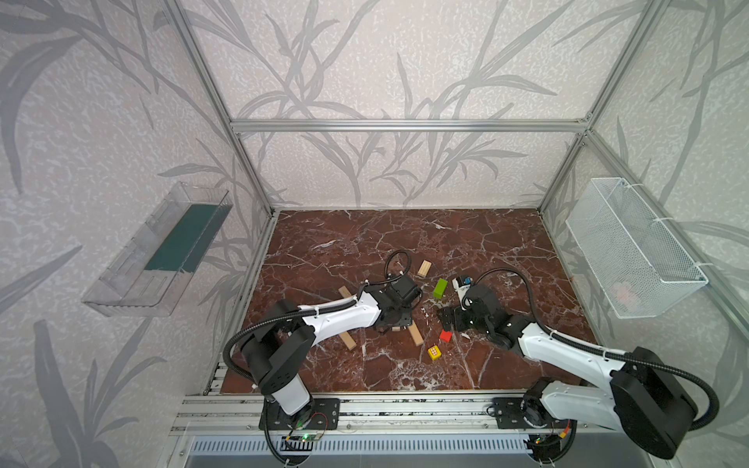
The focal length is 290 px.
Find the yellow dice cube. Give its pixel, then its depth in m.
(434, 352), 0.839 m
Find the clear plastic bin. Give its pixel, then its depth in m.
(145, 276), 0.648 m
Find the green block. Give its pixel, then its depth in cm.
(440, 287), 97.9 cm
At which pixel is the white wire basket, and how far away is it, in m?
(626, 270), 0.808 m
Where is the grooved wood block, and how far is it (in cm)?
(426, 265), 104.1 cm
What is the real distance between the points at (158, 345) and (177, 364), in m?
0.091
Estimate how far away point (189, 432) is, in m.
0.733
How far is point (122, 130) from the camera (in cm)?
60.4
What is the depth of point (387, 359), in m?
0.849
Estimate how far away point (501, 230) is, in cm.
117.2
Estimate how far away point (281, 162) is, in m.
1.096
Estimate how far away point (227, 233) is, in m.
0.991
